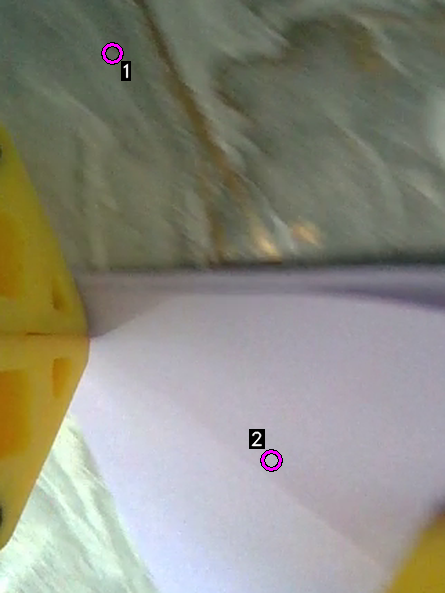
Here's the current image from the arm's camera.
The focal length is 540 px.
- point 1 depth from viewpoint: 65 mm.
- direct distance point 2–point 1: 64 mm.
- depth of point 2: 89 mm.
